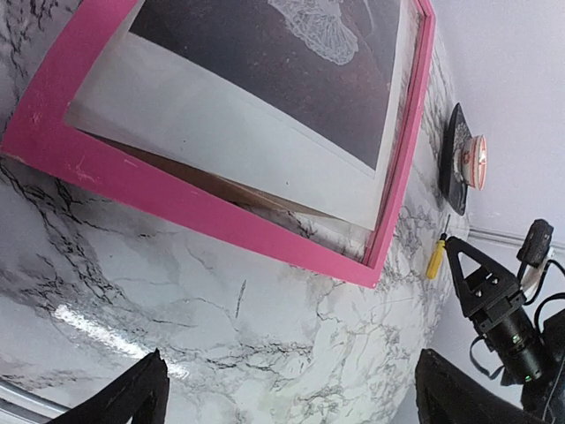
[INFO] closer to camera (pixel (71, 13) vs pixel (467, 73)): Pixel (71, 13)
[INFO] foreground pick, pixel (423, 71) vs pixel (83, 297): Pixel (83, 297)
[INFO] pixel (287, 135) or pixel (162, 186) in front: Pixel (162, 186)
[INFO] spatial distance pixel (71, 13) to pixel (287, 135): 15.9 centimeters
[INFO] depth at pixel (485, 325): 24.6 centimeters
